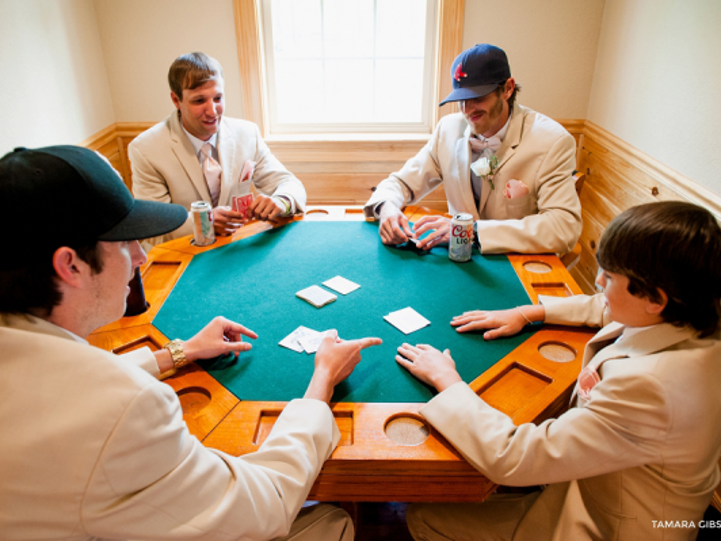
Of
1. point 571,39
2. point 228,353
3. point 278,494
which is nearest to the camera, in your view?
point 278,494

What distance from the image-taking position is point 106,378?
0.79m

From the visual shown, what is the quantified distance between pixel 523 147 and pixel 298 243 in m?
1.07

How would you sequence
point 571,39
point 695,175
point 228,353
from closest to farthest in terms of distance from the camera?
point 228,353 < point 695,175 < point 571,39

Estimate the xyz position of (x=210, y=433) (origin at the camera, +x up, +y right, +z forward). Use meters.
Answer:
(-0.37, -0.34, 1.13)

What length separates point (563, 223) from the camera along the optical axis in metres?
2.05

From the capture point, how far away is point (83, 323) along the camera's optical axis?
96 cm

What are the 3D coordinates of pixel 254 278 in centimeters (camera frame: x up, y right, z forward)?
(-3, -38, 180)

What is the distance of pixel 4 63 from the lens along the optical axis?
2.34 metres

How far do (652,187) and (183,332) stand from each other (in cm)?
236

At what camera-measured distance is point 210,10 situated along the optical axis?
10.8 ft

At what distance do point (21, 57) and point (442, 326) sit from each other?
250 cm

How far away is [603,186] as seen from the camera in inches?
125

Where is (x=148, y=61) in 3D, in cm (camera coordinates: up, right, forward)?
(144, -146, 343)

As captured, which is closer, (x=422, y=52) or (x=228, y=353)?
(x=228, y=353)

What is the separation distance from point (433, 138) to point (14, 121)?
2.05 metres

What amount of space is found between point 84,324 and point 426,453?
0.75 m

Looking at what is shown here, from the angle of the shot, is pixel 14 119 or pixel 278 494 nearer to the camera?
pixel 278 494

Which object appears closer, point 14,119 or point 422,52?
point 14,119

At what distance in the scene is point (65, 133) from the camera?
2885mm

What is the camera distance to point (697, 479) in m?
1.08

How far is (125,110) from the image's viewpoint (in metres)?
3.56

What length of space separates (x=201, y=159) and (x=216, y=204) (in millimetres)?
241
